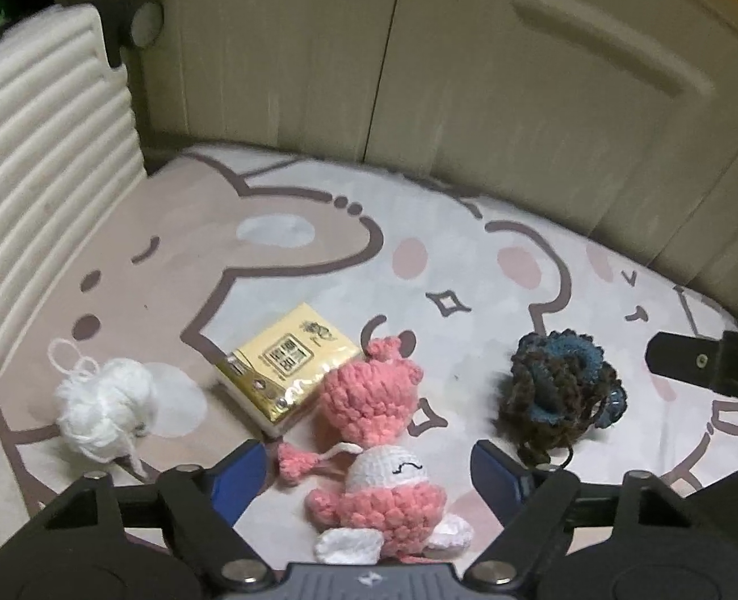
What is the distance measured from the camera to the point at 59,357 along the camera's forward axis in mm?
249

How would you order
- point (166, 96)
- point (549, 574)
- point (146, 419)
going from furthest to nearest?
point (166, 96) → point (146, 419) → point (549, 574)

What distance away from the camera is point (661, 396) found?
1.024 feet

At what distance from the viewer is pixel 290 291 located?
311mm

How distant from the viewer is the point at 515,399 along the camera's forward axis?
0.251m

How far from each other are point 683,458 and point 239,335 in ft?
1.237

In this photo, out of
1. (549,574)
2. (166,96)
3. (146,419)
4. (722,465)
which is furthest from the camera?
(166,96)

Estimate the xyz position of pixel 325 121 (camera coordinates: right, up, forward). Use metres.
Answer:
(-0.043, 0.178, 0.396)

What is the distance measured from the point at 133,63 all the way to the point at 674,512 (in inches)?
20.38

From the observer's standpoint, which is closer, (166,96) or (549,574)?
(549,574)

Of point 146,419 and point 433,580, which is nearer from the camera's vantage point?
point 433,580

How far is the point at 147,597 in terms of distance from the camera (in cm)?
4.5

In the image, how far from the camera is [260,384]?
0.232 m

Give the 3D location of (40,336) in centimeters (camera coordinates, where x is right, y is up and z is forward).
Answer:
(-25.6, -2.0, 25.8)

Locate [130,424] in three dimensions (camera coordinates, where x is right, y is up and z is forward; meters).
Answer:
(-0.132, -0.065, 0.200)

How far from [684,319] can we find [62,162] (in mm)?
629

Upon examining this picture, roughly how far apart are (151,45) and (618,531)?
0.469 metres

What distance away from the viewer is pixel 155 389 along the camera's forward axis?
245 millimetres

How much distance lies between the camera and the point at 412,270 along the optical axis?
0.344 metres

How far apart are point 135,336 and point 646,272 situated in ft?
1.640

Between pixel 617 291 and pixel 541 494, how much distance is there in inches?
14.59

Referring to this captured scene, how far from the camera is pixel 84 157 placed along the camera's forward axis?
28.9 cm

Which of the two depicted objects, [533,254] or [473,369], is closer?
[473,369]
